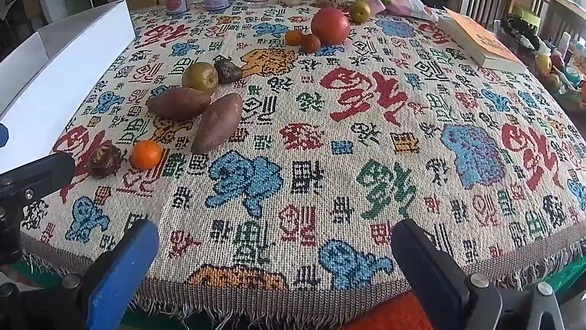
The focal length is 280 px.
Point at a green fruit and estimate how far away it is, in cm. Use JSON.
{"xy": [200, 75], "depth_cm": 33.0}
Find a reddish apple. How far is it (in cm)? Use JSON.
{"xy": [329, 23], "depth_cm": 41.5}
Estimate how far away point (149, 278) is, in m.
0.19
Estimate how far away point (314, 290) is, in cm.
18.5
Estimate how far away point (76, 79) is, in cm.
36.1
